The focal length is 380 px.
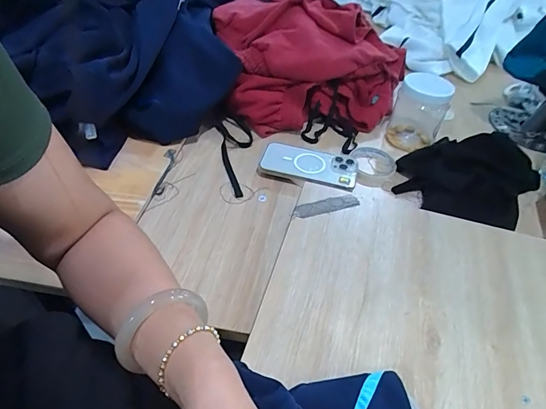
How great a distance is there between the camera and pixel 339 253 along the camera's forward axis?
1.575 feet

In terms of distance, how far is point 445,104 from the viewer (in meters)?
0.663

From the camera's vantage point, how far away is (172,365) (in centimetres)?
24.5

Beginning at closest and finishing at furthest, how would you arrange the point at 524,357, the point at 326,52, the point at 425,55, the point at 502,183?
the point at 524,357 → the point at 502,183 → the point at 326,52 → the point at 425,55

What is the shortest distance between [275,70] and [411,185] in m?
0.328

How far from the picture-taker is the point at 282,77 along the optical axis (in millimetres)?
711

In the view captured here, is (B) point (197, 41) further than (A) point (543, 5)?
No

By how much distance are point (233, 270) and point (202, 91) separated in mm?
345

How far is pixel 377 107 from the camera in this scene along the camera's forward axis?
754mm

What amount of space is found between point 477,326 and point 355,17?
598 millimetres

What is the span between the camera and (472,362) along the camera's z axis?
1.279 ft

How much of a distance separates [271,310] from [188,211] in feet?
0.755

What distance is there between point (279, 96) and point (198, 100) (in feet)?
0.485

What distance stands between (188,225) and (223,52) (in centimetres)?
31.5

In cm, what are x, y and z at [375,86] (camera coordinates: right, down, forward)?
(20.7, -23.7, 74.9)

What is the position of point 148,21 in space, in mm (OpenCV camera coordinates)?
(-224, -330, 695)

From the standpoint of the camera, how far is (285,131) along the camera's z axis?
734 millimetres

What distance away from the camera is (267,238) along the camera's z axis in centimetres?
54.7

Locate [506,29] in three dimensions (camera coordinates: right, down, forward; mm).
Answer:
(699, -525, 1094)

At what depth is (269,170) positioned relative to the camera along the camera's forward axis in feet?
2.045

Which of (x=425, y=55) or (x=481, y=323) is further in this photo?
(x=425, y=55)

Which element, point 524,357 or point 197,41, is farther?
point 197,41

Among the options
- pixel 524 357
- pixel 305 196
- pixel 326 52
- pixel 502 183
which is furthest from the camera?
pixel 326 52
